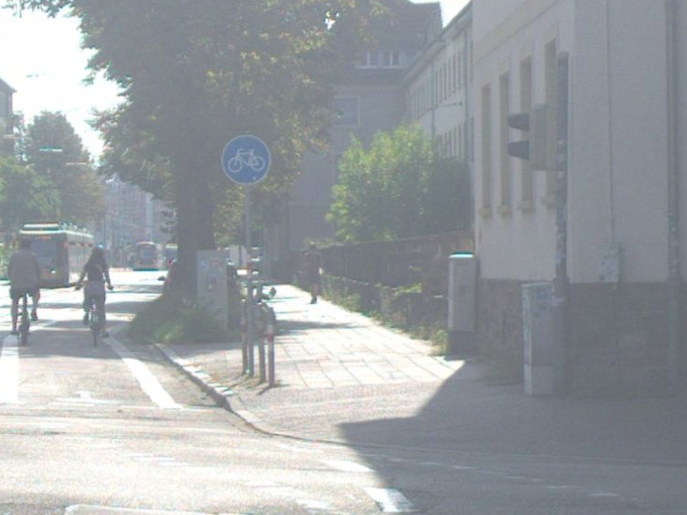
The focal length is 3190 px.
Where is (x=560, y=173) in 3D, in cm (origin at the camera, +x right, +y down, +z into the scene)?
(243, -94, 3581)

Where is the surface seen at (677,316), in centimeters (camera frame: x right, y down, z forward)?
(315, 55, 3025)

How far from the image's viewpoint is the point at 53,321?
5323 centimetres

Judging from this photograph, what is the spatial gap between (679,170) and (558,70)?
5.70 metres

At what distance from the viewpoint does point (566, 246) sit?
113 feet

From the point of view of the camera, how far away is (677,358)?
30257 mm

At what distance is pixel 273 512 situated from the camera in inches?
769

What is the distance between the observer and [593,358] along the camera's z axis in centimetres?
3057

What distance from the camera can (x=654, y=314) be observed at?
99.5 feet

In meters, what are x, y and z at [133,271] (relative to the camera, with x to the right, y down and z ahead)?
(-3.50, 0.23, 52.90)

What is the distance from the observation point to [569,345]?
102 feet

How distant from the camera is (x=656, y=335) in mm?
30389

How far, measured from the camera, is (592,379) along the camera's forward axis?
100ft
